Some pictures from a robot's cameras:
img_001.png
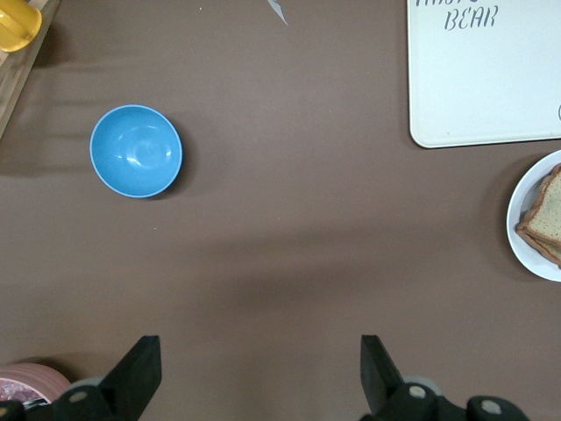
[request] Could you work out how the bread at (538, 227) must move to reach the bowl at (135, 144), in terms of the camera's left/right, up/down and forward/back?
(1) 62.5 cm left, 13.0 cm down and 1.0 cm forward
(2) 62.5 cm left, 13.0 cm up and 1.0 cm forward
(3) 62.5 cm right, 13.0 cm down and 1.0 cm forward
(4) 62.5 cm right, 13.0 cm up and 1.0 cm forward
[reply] 2
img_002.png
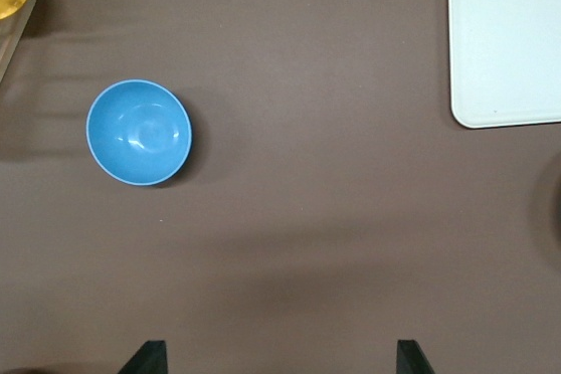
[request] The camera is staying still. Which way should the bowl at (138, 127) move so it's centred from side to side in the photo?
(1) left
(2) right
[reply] 2
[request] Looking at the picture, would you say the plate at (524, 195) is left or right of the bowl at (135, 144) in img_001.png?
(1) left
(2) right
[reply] 2
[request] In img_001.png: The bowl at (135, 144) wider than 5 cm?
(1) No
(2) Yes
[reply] 2
